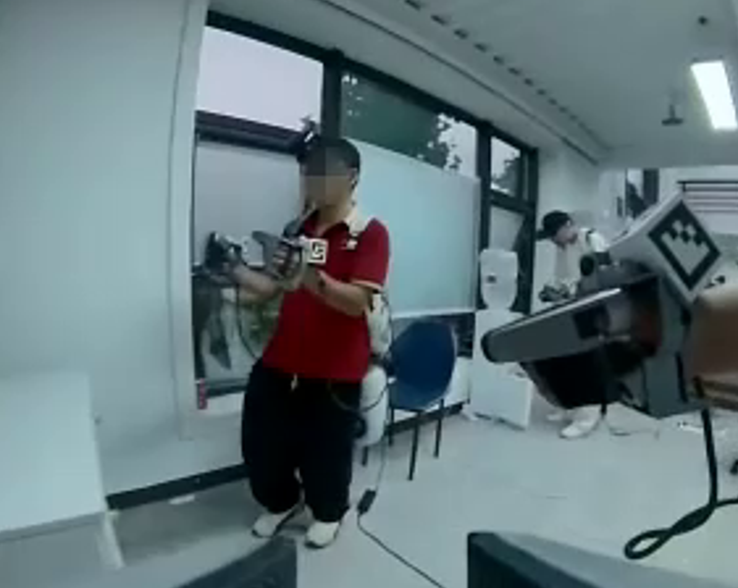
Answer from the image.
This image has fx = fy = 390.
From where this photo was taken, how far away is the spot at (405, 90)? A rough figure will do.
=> 290 centimetres
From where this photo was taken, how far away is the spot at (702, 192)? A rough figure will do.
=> 397 centimetres
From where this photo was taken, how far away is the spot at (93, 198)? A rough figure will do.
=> 148 centimetres
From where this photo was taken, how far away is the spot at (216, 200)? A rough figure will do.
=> 209 centimetres
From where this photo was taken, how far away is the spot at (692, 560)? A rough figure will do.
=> 106 centimetres
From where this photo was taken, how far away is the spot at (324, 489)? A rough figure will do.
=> 141 centimetres
